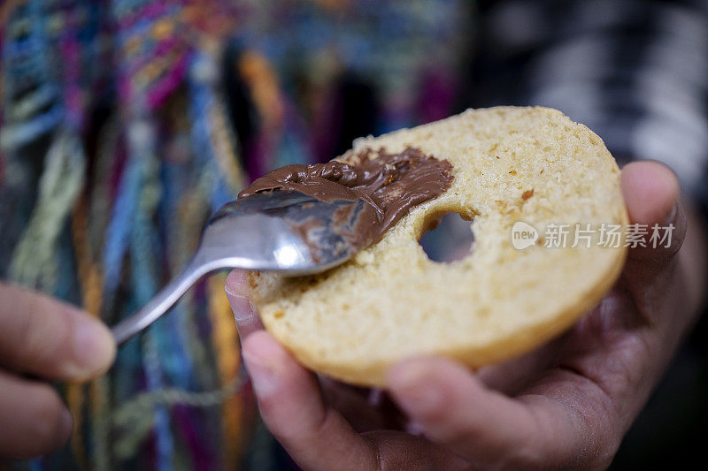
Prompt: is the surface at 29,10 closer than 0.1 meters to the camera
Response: no

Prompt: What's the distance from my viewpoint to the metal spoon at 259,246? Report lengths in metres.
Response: 0.170 meters

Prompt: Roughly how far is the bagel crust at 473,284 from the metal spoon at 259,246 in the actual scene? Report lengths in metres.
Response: 0.055 meters

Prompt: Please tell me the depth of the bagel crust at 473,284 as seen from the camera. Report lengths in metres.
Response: 0.163 meters

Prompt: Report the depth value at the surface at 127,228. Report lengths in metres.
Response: 0.252 meters

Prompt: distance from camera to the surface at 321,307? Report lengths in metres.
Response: 0.174 meters

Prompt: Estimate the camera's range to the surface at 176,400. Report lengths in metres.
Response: 0.249 meters

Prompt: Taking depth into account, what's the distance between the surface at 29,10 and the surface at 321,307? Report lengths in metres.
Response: 0.156 meters

